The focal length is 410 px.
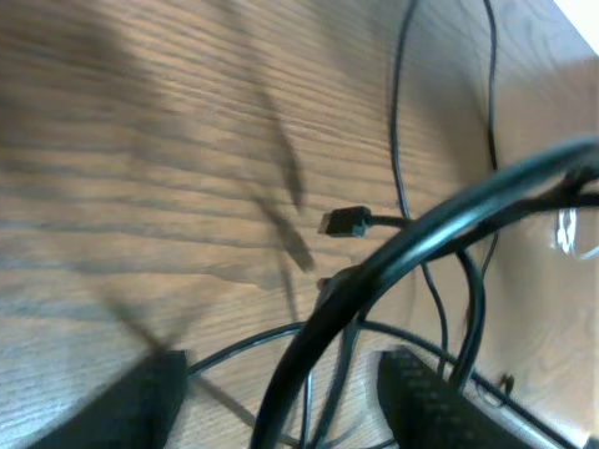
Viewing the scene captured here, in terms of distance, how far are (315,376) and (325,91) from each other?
0.179 metres

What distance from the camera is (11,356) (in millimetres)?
139

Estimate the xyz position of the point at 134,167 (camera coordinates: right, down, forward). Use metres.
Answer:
(-0.071, -0.024, 0.170)

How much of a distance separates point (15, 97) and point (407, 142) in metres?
0.266

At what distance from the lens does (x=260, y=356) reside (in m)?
0.221

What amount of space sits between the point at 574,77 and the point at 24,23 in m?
0.849

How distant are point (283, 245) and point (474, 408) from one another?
6.79 inches

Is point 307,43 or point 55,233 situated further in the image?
point 307,43

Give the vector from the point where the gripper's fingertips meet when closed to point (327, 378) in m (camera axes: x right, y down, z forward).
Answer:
(0.023, 0.066, 0.167)

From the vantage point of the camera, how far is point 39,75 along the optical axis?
14.4cm

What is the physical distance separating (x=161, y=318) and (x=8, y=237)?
0.070m

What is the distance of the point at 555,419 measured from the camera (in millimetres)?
673

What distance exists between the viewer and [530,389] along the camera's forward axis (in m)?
0.572

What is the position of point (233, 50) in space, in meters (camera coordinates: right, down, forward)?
(-0.034, -0.089, 0.206)

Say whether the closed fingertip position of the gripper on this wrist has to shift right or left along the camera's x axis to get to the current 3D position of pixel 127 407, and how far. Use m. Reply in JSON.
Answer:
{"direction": "left", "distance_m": 0.023}

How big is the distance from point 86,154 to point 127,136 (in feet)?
0.061

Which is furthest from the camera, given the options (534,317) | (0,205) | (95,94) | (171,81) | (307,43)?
(534,317)

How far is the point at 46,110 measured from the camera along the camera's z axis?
0.146 meters

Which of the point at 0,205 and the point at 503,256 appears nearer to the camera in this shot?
the point at 0,205

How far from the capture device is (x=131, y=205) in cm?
16.9

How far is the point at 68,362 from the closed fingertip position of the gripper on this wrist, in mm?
104

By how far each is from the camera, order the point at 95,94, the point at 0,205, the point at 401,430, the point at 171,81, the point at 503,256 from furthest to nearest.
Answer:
the point at 503,256 > the point at 171,81 > the point at 95,94 > the point at 0,205 > the point at 401,430

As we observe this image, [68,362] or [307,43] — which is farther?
[307,43]

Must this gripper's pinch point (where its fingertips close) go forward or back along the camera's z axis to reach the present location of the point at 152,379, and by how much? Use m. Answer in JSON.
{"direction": "back", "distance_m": 0.022}

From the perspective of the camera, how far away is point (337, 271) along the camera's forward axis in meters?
0.267

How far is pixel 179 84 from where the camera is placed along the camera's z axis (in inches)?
7.25

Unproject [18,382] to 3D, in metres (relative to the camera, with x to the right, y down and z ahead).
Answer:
(-0.101, 0.057, 0.140)
